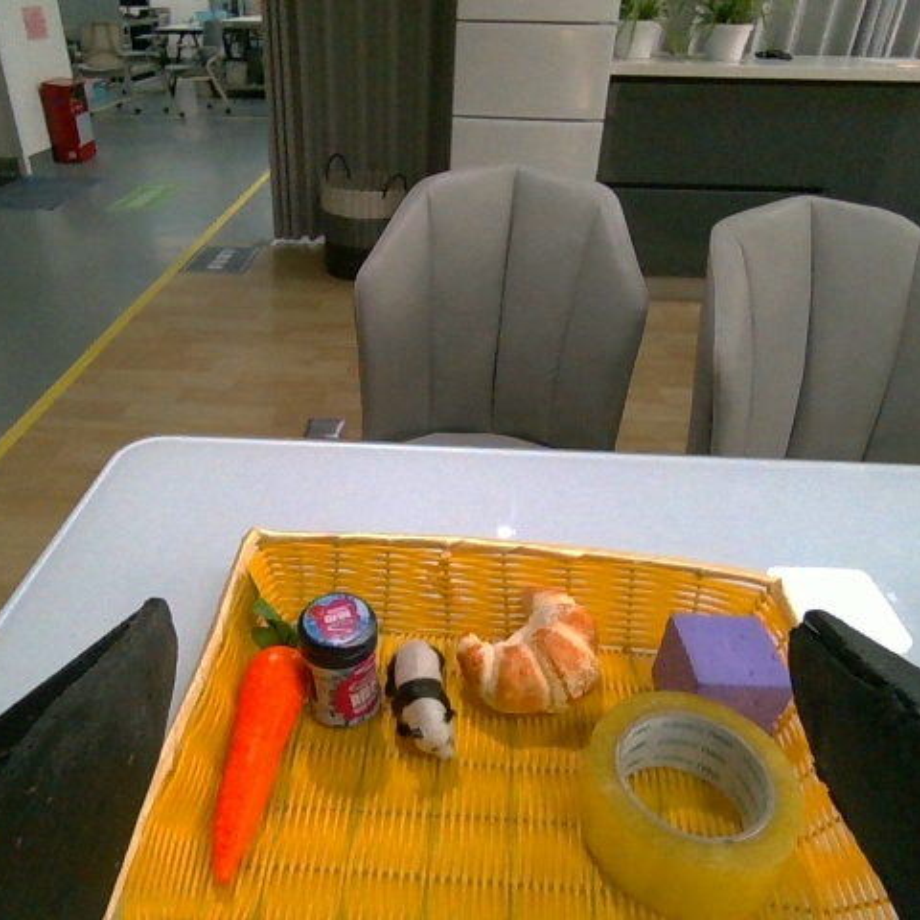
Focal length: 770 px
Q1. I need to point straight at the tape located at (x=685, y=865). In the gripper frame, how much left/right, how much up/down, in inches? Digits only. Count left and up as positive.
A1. (-5.0, -11.0)

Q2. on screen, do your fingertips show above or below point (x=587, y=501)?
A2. below

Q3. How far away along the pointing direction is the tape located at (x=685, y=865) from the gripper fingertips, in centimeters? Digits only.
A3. 14.5

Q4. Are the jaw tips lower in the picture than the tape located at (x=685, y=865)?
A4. no

